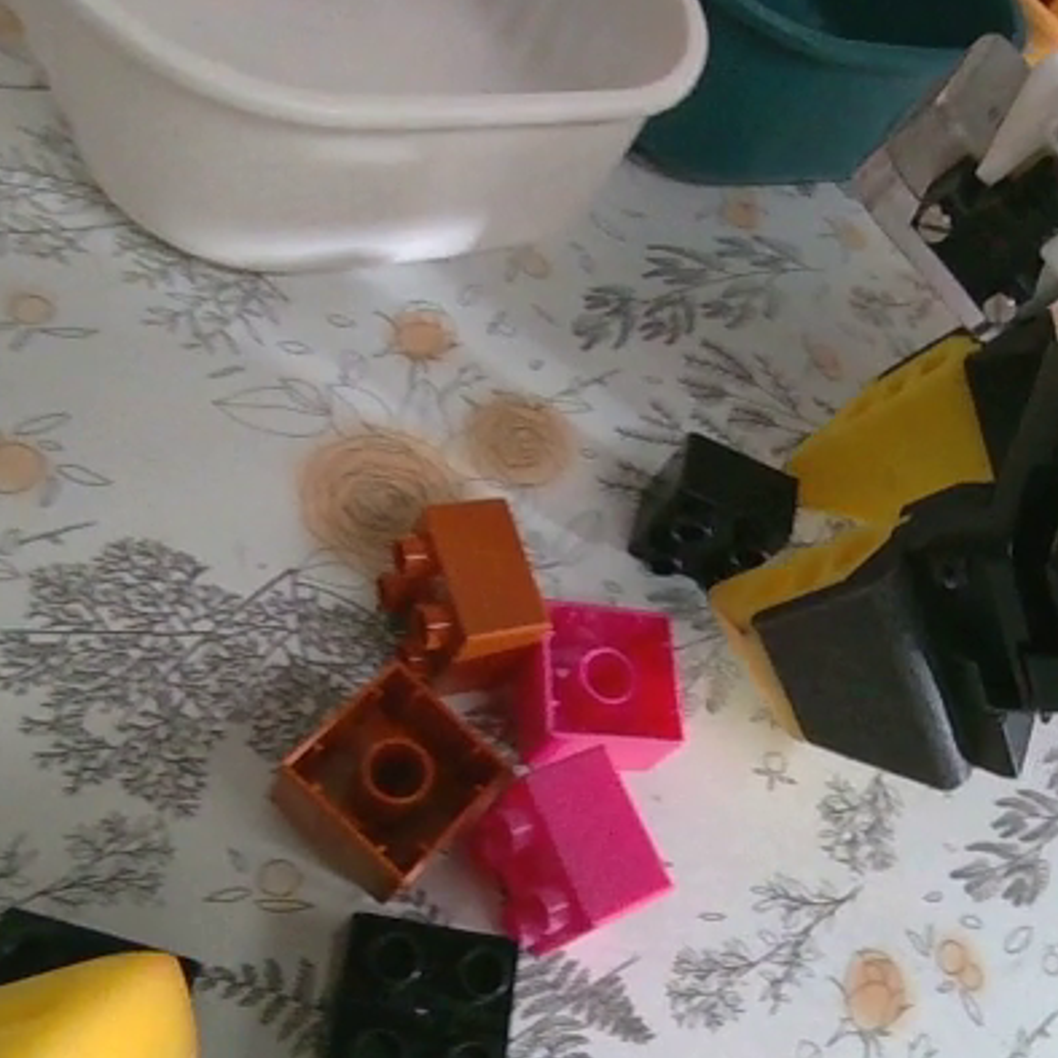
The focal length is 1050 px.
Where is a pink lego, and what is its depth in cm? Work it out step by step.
Pixel: (562, 841)
Edges: (525, 777), (600, 926)
Size in the image = √((600 - 525)² + (926 - 777)²) = 167 px
True size ≈ 3.0 cm
Depth = focal length · true size / size in the image = 1050 · 3.0 / 167 = 18.9 cm
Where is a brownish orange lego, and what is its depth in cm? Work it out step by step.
Pixel: (396, 774)
Edges: (318, 848), (458, 719)
Size in the image = √((458 - 318)² + (848 - 719)²) = 190 px
True size ≈ 3.6 cm
Depth = focal length · true size / size in the image = 1050 · 3.6 / 190 = 19.9 cm
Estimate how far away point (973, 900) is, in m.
0.266
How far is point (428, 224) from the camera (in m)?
0.263
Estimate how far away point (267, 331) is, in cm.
25.6
